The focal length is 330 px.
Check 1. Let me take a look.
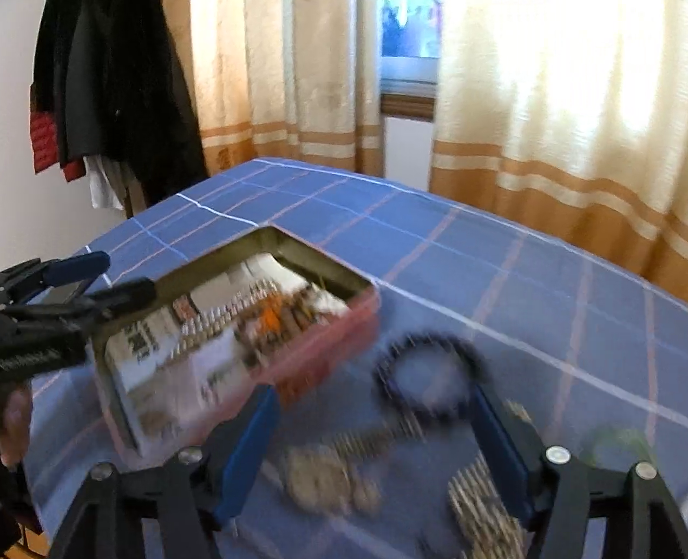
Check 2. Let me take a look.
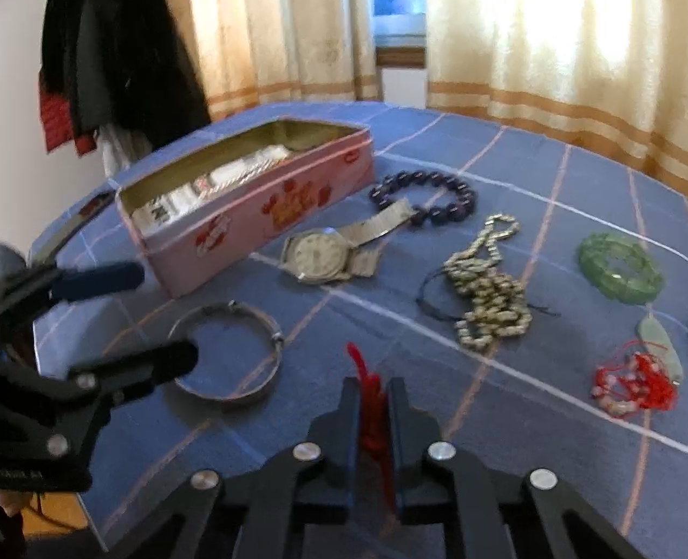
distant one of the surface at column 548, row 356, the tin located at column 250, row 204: the tin located at column 250, row 204
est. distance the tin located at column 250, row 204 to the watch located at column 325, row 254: 6 centimetres
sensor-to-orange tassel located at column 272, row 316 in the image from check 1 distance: 26 centimetres
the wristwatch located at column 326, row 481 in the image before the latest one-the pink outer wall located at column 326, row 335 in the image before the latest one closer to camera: the wristwatch
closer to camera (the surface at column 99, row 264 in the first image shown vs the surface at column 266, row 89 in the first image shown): the surface at column 99, row 264 in the first image shown
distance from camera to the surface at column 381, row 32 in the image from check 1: 67 centimetres
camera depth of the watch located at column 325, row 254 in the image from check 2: 19 centimetres
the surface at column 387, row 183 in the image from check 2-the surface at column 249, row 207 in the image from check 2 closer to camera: the surface at column 249, row 207 in the image from check 2
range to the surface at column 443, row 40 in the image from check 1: 54 centimetres
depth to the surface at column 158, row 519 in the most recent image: 5 centimetres
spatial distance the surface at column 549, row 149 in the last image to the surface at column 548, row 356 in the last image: 32 centimetres
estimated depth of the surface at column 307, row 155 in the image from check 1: 85 centimetres
